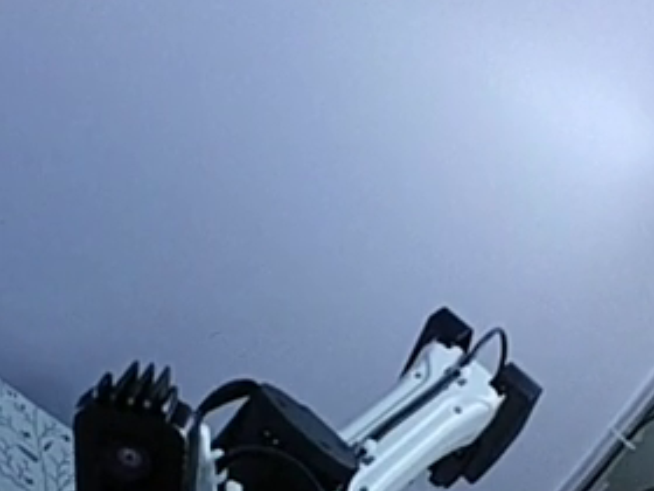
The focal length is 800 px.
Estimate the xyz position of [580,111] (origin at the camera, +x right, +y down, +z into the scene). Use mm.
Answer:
(298, -161, 901)

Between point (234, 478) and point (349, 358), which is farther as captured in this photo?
point (349, 358)

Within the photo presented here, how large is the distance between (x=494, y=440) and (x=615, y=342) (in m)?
0.468

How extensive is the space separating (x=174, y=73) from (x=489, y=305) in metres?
0.454

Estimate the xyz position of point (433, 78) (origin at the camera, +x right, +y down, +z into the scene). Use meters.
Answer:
(0.123, -0.191, 0.899)

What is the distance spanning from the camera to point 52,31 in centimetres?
89.4

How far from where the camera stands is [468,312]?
929mm

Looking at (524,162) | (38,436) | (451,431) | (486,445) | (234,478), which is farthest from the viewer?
(524,162)

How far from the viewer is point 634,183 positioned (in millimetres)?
911

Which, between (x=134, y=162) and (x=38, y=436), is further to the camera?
(x=134, y=162)

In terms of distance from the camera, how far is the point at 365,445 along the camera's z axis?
17.51 inches

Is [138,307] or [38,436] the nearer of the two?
[38,436]

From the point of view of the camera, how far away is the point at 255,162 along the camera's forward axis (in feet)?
2.992

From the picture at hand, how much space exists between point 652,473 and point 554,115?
2.267 metres

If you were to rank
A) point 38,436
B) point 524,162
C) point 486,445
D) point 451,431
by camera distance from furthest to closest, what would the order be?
1. point 524,162
2. point 38,436
3. point 486,445
4. point 451,431

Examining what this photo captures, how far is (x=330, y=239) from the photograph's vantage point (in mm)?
922

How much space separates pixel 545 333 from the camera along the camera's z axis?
933 millimetres

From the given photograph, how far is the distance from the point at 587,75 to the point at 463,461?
0.532 m

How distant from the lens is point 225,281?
0.929 meters

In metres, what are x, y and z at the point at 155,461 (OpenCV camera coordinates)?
(-0.050, 0.063, 0.222)

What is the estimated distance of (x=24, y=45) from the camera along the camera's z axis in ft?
2.943

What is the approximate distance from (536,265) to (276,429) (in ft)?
2.192

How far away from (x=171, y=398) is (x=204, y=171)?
70.9 cm
